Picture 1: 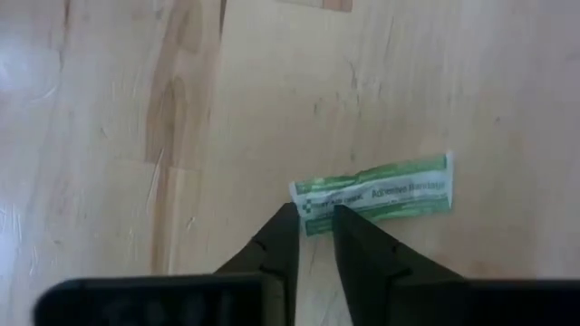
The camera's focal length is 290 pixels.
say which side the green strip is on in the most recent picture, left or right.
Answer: right
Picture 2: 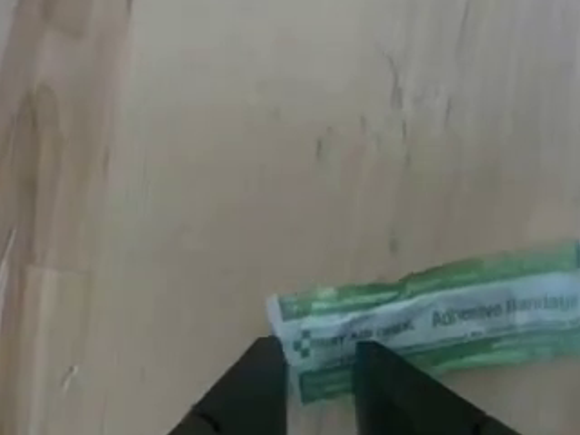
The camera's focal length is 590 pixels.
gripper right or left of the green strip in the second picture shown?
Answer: left
